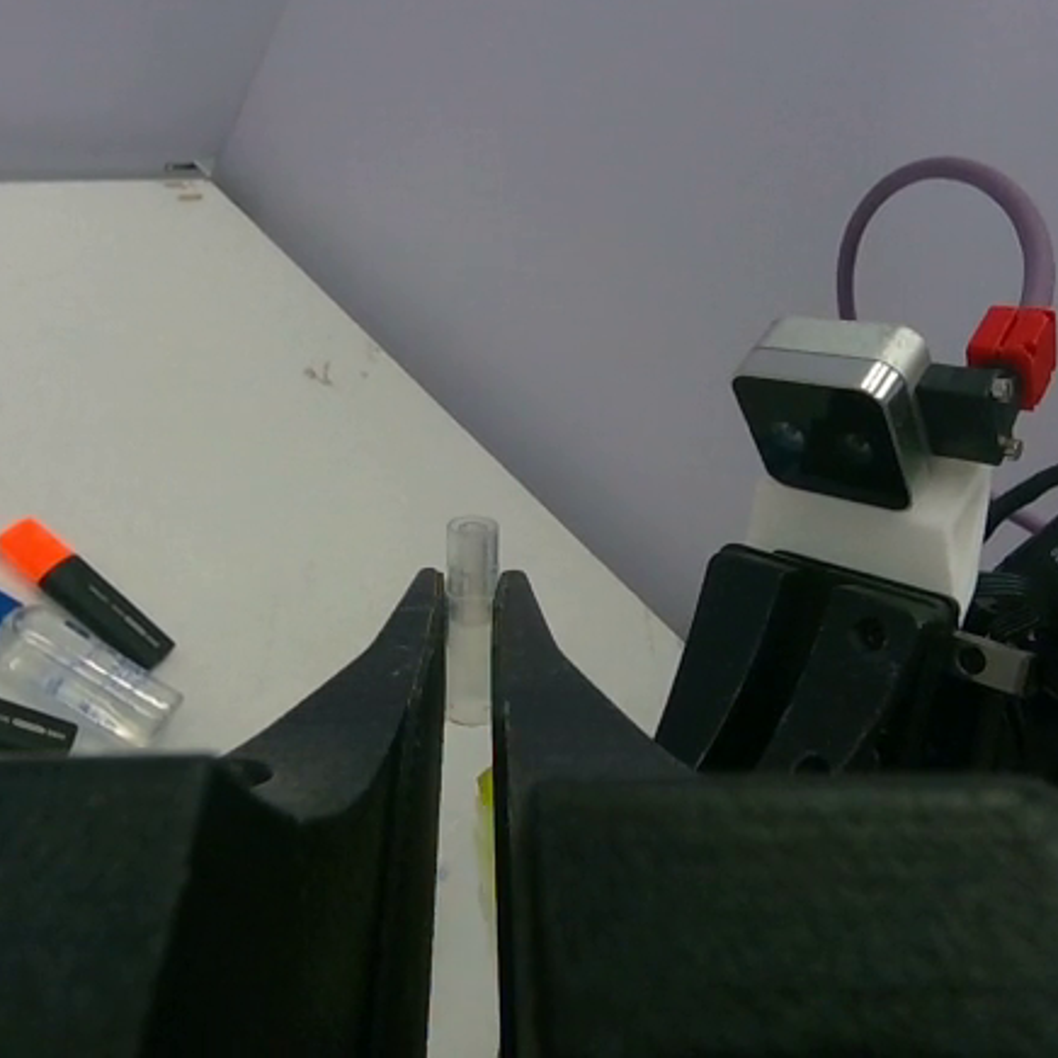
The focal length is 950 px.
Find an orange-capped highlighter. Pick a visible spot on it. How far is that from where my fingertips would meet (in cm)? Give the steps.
Where the fingertips would meet: pixel (465, 639), depth ≈ 14.8 cm
Orange-capped highlighter: pixel (30, 547), depth ≈ 49.2 cm
Ahead = object depth − fingertip depth = 49.2 − 14.8 = 34.4 cm
Right of the fingertips ≈ -24.7 cm
Down from the fingertips ≈ 0.9 cm
Straight-line distance = √(ahead² + right² + down²) = √(34.4² + (-24.7)² + 0.9²) = 42.4 cm
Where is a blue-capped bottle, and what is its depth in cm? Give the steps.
Location: (47, 651)
Opposite edges: (29, 682), (70, 619)
Apparent size = √((70 − 29)² + (682 − 619)²) = 75 px
Physical size ≈ 3.4 cm
Distance from the camera = focal length × physical size ÷ apparent size = 950 × 3.4 ÷ 75 = 43.1 cm
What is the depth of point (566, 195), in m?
0.780
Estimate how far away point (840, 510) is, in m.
0.232
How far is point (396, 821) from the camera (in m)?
0.093
